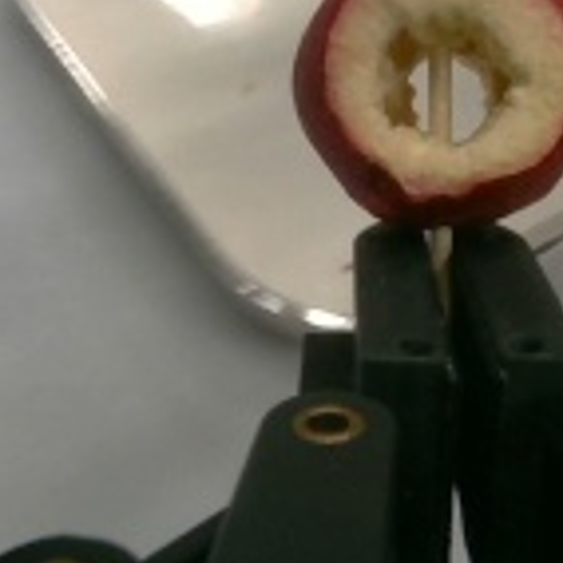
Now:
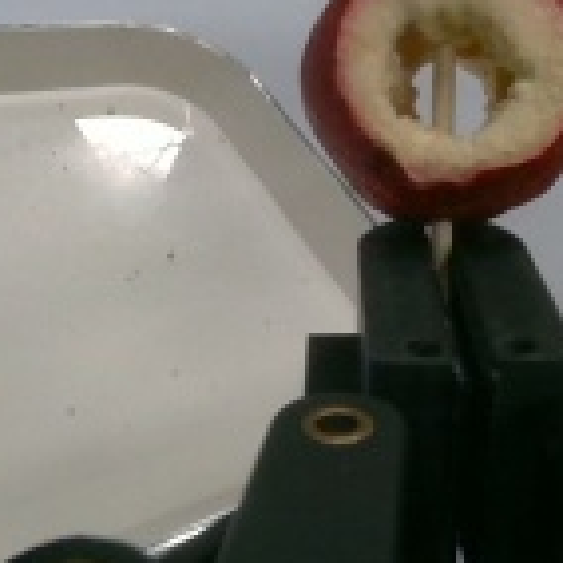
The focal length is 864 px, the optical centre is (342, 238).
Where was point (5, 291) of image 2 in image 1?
hidden
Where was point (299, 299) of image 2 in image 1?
out of view
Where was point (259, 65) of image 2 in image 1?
out of view
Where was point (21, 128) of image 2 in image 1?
out of view
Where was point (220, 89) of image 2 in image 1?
out of view
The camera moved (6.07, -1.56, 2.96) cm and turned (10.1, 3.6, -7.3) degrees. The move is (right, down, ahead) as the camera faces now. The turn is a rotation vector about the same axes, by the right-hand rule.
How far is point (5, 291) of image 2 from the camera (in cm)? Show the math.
Match in image 1: hidden, so can't triangulate
Depth ≈ 18.6 cm
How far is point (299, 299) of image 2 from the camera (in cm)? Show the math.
Match in image 1: out of view, so can't triangulate
Depth ≈ 21.4 cm
